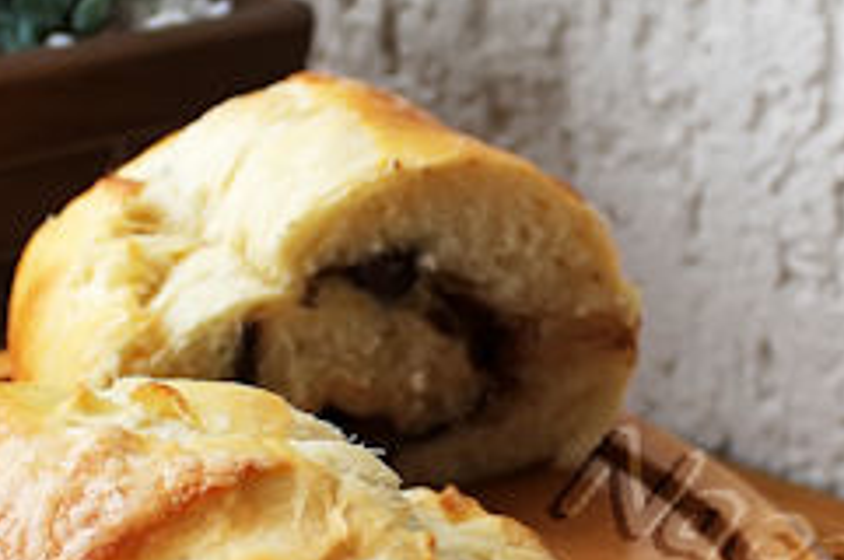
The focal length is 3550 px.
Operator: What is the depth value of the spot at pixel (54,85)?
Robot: 881 millimeters
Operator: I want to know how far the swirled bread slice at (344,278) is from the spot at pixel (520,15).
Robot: 159 millimeters
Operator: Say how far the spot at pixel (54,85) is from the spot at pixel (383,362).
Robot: 138 millimeters
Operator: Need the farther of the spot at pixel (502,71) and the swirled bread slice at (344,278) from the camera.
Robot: The spot at pixel (502,71)
